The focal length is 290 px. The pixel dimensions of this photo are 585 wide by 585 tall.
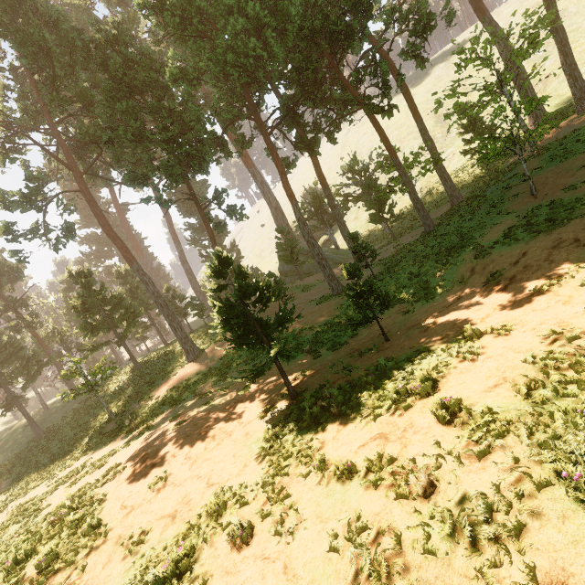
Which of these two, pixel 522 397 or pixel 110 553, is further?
pixel 110 553

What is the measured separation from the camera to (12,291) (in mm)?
33625

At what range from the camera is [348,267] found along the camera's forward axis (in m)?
12.0

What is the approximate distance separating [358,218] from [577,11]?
40.7m

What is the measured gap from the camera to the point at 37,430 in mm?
27312

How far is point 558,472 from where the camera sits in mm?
4180

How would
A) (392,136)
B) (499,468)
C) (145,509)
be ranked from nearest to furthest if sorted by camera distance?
(499,468)
(145,509)
(392,136)

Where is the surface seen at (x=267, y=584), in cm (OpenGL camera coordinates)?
(-43, -505, -506)

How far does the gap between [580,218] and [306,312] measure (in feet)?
51.4

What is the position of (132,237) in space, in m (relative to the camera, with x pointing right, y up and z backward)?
(-25.26, 8.71, -46.06)

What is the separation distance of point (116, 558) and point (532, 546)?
8.88 m

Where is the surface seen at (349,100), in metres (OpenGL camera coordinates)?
(3.90, 13.14, -19.97)

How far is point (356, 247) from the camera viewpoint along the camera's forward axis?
19109 millimetres

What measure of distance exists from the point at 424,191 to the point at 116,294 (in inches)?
1381

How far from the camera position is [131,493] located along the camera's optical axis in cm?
948

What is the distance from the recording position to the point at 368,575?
14.4 ft

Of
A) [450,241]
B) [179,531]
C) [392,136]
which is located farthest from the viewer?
[392,136]

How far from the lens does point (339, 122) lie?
23.8 m

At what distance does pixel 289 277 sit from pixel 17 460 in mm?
29383

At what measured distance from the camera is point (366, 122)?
69.3 m

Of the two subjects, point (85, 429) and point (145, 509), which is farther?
point (85, 429)

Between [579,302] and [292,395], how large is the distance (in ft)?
29.3

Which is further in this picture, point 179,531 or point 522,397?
point 179,531
